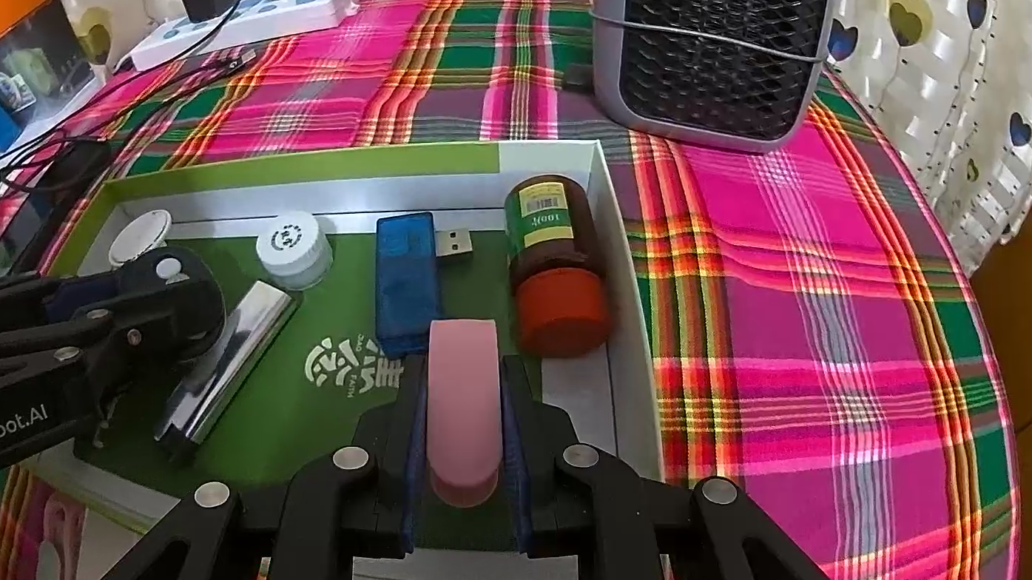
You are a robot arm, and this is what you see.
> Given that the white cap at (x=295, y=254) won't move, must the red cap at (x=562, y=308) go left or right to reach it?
Left.
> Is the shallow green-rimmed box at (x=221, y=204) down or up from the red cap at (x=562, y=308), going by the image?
Up.
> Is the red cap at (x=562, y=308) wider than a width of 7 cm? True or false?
False.
